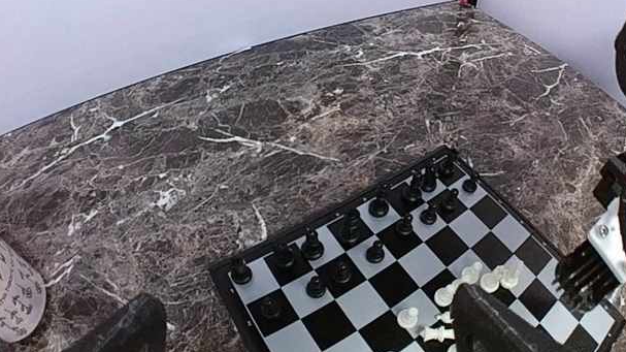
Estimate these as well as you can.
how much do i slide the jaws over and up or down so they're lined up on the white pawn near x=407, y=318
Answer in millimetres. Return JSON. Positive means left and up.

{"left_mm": -77, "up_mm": -138}

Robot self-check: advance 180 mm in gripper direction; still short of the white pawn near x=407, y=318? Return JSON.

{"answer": false}

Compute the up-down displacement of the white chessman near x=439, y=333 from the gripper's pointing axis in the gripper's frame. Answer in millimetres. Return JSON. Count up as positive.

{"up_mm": -141}

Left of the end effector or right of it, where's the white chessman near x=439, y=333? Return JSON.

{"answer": "right"}

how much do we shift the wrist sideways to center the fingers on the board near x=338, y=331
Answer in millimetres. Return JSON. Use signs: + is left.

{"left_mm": -25}

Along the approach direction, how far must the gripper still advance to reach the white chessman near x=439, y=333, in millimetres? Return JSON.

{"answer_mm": 75}

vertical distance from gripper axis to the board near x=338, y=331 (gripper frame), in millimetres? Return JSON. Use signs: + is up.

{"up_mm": -150}

